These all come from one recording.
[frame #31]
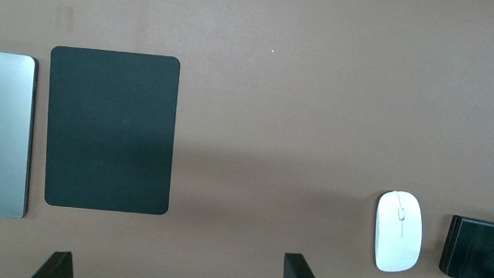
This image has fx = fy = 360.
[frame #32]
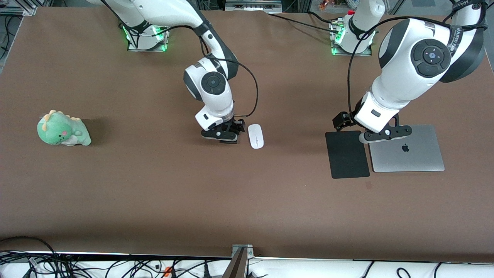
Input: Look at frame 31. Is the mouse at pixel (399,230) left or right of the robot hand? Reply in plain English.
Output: Measured against the claw, the mouse at pixel (399,230) lies right.
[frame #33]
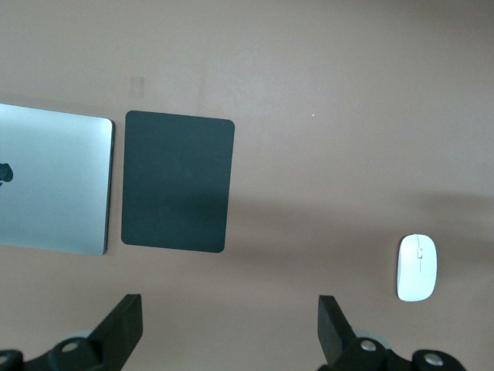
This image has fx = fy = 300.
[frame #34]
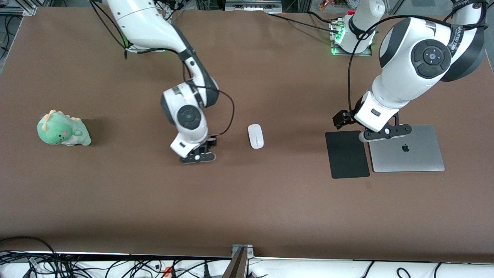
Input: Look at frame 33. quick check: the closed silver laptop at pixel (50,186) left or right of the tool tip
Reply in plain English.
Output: To grasp the closed silver laptop at pixel (50,186), the jaws have to slide left.
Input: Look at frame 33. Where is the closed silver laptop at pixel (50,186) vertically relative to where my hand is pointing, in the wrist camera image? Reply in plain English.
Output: To bring the jaws onto the closed silver laptop at pixel (50,186) vertically in the wrist view, the gripper should travel 0.041 meters up.
